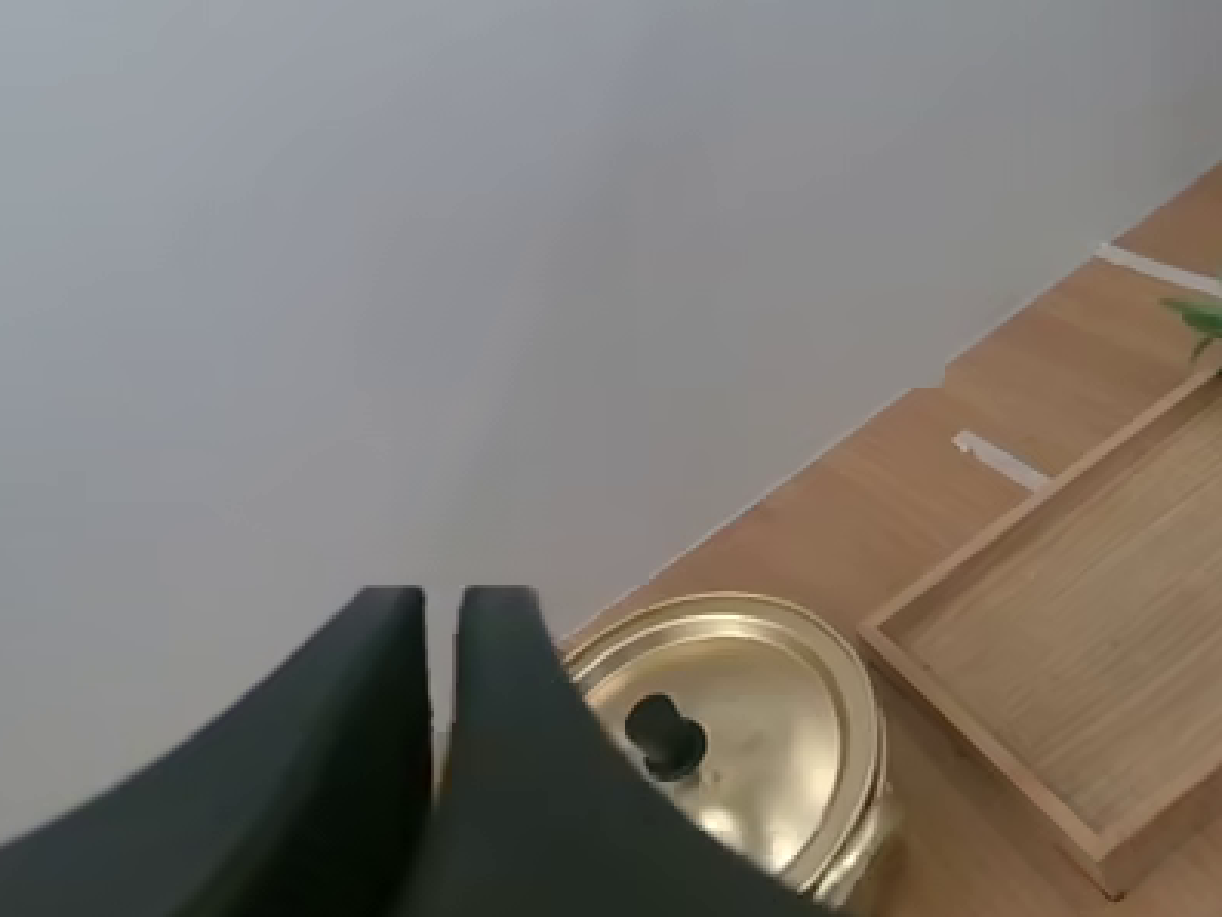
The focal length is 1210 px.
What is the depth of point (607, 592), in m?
0.677
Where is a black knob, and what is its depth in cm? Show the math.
Pixel: (663, 730)
Edge pixels: (633, 709), (694, 770)
Span in the image = √((694 - 633)² + (770 - 709)²) = 86 px
True span ≈ 3.7 cm
Depth = focal length × true span / span in the image = 1210 × 3.7 / 86 = 52.1 cm
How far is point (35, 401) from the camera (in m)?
0.536
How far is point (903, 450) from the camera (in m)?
0.722
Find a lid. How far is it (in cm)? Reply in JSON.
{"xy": [740, 700], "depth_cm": 54.8}
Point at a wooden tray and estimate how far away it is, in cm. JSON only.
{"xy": [1137, 644], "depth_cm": 55.0}
